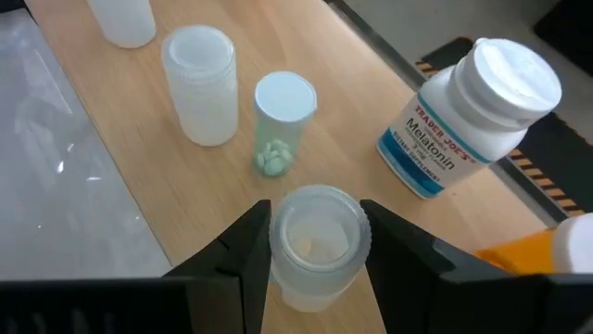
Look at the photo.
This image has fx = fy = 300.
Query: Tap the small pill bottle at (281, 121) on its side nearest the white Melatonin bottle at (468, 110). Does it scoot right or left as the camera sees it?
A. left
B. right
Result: A.
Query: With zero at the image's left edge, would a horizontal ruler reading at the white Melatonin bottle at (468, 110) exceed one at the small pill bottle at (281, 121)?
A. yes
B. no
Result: A.
